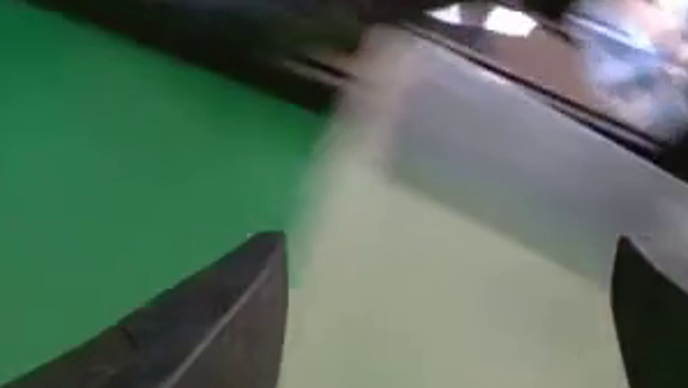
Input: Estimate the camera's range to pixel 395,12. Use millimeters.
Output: Looks like 292 millimeters.
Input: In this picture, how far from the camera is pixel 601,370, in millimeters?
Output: Estimated at 318 millimeters.
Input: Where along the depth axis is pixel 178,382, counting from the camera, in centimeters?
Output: Somewhere near 6.7 centimeters.
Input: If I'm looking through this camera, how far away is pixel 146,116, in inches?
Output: 11.5 inches, roughly.
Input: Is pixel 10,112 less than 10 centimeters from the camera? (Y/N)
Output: N
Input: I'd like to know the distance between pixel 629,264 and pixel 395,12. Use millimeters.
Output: ~213 millimeters
